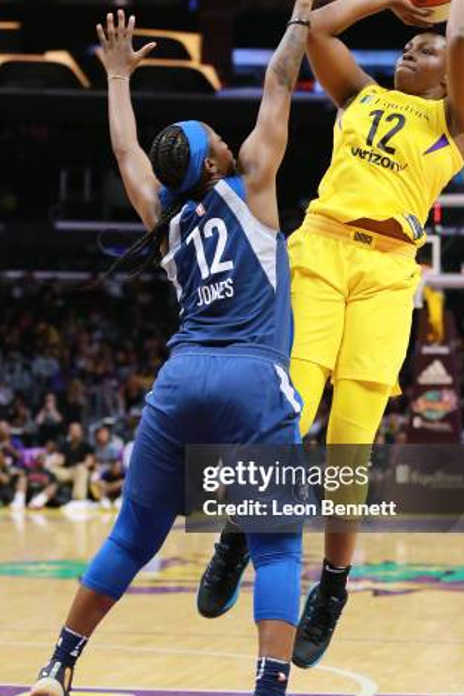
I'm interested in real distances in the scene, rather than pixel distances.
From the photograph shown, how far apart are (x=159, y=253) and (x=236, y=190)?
0.41 metres

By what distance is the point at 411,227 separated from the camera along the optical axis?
639 cm

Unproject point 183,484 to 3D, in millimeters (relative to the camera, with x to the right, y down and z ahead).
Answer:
(-182, 507, 5847)

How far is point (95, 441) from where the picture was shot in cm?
2282

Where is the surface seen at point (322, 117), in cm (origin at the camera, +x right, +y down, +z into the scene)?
(177, -450, 3070)

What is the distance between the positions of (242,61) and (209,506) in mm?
26982

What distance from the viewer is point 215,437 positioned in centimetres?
574

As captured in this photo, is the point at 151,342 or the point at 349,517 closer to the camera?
the point at 349,517

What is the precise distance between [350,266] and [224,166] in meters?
0.71

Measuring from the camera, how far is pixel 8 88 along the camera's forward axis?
30063mm

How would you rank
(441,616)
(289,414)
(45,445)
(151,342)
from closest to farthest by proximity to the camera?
(289,414) → (441,616) → (45,445) → (151,342)

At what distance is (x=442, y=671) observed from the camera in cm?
808

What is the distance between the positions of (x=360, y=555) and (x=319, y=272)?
8.90 metres

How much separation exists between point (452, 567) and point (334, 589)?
291 inches

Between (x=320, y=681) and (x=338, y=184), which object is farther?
(x=320, y=681)

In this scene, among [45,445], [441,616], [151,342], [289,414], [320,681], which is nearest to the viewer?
[289,414]

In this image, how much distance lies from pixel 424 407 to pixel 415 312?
2.82m

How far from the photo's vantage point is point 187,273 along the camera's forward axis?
5.94 m

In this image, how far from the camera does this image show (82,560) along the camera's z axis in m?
14.2

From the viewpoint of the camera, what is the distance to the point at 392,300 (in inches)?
250

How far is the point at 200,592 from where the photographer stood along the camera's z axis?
6.60m

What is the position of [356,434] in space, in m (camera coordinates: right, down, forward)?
(0.51, 0.35, 6.44)
